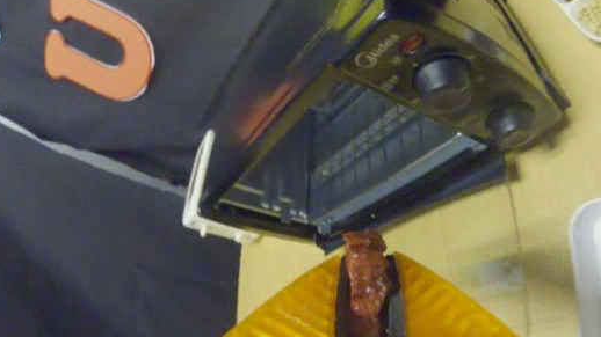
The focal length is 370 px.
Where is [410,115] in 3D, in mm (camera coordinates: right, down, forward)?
(113, -63, 373)

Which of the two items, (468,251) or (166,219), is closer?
(468,251)

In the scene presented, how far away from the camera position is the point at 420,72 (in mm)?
190

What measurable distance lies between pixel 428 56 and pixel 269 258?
21.18 inches

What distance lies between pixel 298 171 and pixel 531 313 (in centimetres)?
33.7

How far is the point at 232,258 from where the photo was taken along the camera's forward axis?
970 mm

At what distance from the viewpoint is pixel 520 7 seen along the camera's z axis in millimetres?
318

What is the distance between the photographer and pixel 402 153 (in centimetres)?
36.5

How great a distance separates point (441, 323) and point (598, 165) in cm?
21.9

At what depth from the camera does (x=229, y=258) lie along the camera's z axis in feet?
3.174

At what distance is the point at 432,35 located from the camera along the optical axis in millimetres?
169

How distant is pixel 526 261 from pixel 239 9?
1.998 feet

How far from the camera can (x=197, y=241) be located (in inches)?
37.74

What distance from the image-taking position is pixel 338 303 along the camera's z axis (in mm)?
115

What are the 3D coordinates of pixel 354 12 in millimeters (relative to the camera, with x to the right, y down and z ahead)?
(28, -100, 191)

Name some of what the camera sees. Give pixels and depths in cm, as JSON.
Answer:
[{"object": "black toaster oven", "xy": [383, 117], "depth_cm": 40.6}]

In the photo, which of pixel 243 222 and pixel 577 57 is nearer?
pixel 577 57

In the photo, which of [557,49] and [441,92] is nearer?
[441,92]
